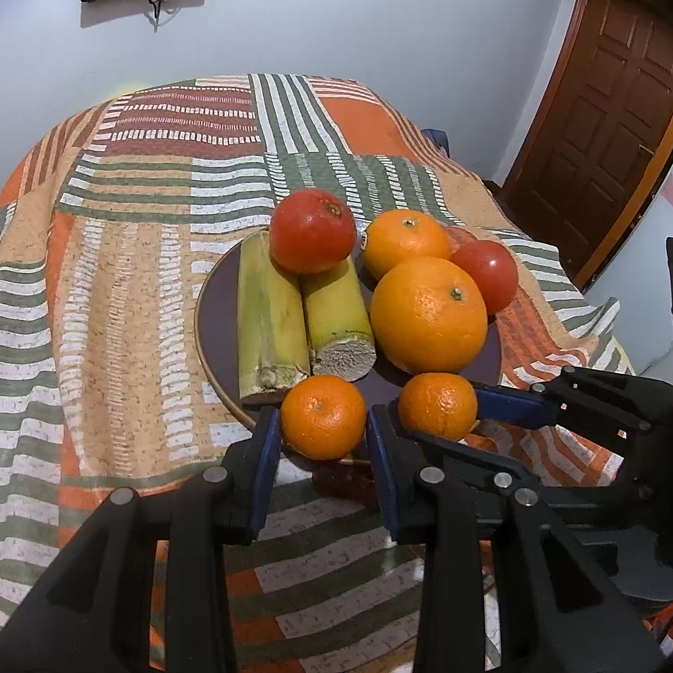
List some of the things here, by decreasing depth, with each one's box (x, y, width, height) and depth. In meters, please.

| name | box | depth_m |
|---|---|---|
| dark round plate | [194, 244, 307, 186] | 0.175 |
| red tomato | [451, 240, 67, 75] | 0.174 |
| sugarcane piece | [300, 256, 76, 125] | 0.154 |
| red tomato | [270, 189, 87, 85] | 0.146 |
| sugarcane piece | [237, 230, 73, 174] | 0.134 |

